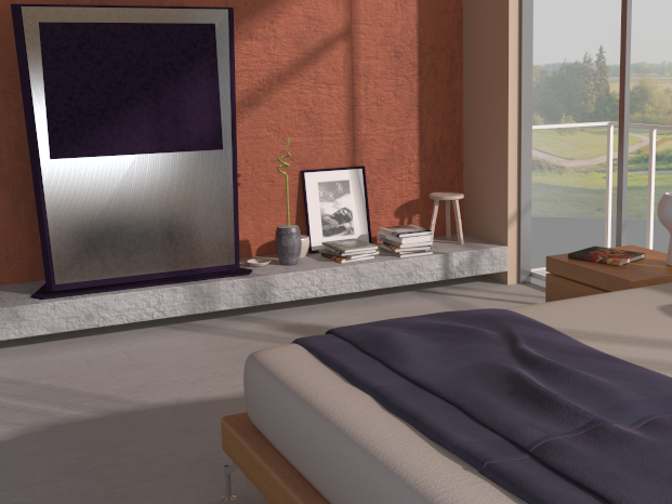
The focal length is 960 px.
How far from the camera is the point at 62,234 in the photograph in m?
5.39

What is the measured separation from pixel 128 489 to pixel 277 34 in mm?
3438

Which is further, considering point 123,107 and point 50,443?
point 123,107

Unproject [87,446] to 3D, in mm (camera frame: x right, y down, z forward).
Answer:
(-1009, 790, 4044)

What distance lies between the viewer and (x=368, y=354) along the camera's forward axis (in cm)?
320

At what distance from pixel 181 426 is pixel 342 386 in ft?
4.86

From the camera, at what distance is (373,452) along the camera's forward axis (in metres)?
2.46

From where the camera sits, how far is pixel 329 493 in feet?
8.78

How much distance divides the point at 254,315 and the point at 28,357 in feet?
4.39

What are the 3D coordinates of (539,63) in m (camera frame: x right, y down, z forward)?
(4.85, -4.51, 22.47)

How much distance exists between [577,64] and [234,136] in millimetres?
18067

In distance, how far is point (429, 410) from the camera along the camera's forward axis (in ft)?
8.74

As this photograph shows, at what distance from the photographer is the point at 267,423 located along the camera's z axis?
10.2 feet

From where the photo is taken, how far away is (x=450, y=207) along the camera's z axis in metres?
6.93

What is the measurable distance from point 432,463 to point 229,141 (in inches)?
144

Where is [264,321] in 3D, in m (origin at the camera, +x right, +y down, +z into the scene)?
(-0.42, 0.42, 5.82)

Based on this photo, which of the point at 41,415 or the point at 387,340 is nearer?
the point at 387,340

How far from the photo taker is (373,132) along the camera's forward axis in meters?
6.57

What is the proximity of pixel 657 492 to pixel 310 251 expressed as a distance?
4442mm

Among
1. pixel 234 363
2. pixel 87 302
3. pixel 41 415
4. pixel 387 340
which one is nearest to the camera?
pixel 387 340

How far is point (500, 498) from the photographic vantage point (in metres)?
2.16

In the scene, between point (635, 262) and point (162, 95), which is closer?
point (635, 262)

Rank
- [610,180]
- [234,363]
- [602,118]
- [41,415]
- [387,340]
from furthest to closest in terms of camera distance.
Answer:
[602,118]
[610,180]
[234,363]
[41,415]
[387,340]
